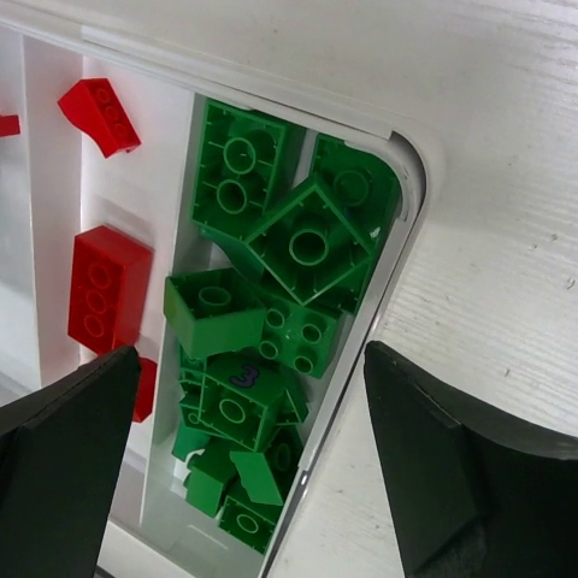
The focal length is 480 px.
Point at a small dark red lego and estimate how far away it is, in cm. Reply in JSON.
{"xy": [92, 107], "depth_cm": 19.9}
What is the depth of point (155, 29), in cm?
19.8
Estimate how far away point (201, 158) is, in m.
0.176
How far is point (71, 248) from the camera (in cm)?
25.4
